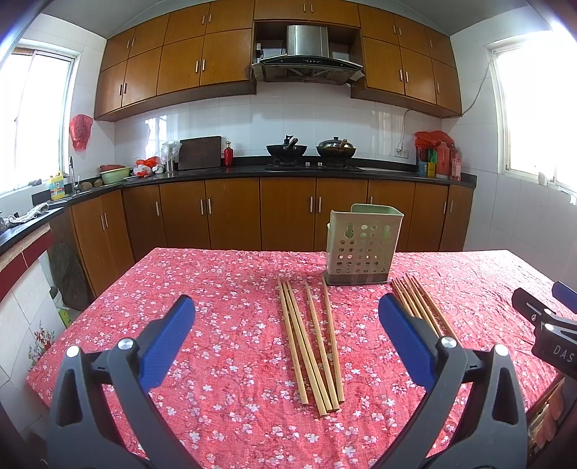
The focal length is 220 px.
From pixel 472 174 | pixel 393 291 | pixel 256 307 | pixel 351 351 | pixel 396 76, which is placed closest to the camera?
pixel 351 351

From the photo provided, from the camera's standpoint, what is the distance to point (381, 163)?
6.412ft

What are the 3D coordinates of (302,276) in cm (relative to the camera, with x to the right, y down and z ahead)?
(2.9, 8.2, 43.8)

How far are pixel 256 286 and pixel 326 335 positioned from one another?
171 mm

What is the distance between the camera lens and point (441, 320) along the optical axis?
0.281 metres

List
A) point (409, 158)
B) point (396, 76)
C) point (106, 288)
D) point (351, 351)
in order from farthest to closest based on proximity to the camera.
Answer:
point (409, 158) > point (396, 76) > point (106, 288) > point (351, 351)

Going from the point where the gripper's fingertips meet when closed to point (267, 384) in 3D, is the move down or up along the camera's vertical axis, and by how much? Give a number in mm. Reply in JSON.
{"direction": "down", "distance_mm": 131}

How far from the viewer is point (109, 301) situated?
0.991 ft

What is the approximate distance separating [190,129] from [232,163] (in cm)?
56.4

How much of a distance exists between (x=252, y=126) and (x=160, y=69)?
1.039 meters

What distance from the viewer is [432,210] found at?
5.070 feet

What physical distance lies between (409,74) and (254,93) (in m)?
1.420

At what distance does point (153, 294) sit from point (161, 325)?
0.342 metres

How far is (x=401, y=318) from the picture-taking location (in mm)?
84

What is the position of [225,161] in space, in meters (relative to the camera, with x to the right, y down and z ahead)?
(-0.553, -0.652, 1.835)

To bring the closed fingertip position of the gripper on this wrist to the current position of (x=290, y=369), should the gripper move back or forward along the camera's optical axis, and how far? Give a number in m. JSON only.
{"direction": "forward", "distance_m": 0.098}

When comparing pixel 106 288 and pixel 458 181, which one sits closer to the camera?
pixel 106 288

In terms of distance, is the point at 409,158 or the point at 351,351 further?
the point at 409,158

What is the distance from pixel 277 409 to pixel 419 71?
2344mm

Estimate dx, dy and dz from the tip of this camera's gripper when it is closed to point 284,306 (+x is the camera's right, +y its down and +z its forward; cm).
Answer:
(-0.5, 7.7, 20.9)

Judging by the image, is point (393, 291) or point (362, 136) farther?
point (362, 136)

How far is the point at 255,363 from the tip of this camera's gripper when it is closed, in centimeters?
16.4

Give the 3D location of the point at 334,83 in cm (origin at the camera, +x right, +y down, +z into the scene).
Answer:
(43.7, -140.8, 167.2)

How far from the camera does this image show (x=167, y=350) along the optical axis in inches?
2.89

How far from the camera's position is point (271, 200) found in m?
1.481

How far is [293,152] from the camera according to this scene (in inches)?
60.77

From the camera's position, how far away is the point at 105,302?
0.299m
